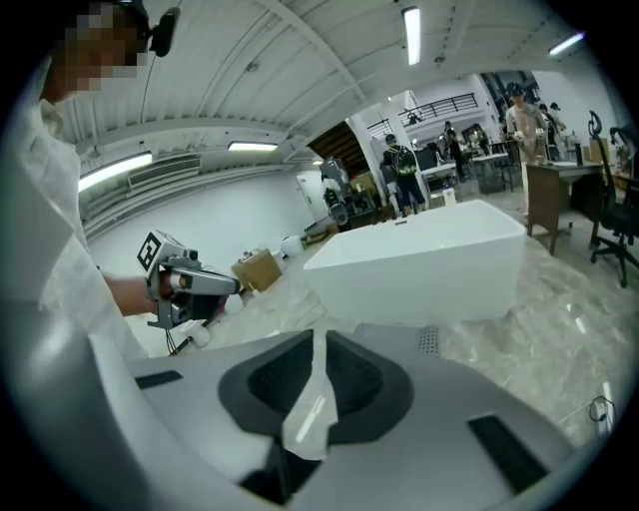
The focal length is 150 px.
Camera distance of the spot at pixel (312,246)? About 4.36 meters
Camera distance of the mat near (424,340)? About 0.77 meters
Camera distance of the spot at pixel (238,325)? About 1.96 meters
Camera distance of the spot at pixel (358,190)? About 3.28 meters
